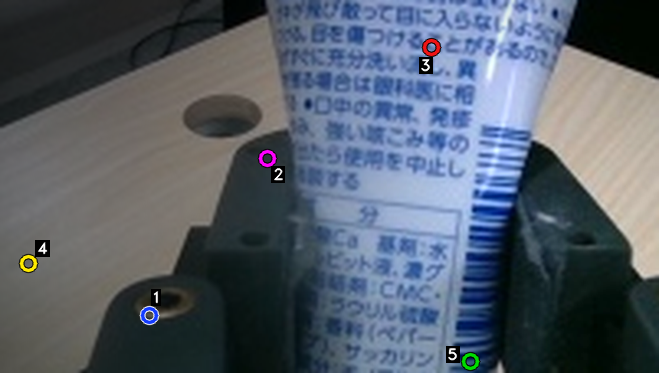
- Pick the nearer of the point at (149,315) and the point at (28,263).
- The point at (149,315)
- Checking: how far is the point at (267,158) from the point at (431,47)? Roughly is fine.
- Roughly 1in
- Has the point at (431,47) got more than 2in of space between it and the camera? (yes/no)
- Yes
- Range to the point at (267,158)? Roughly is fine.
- Roughly 4in
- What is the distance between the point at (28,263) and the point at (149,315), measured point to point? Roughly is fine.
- Roughly 12in
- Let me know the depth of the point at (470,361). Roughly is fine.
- Roughly 4in
